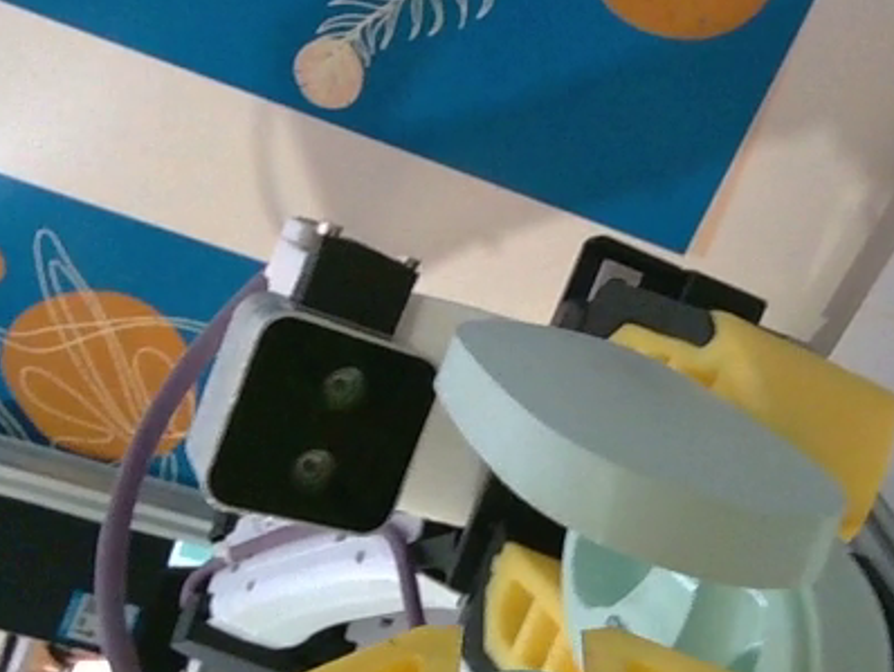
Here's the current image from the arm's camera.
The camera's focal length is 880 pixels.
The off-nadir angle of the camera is 82 degrees.
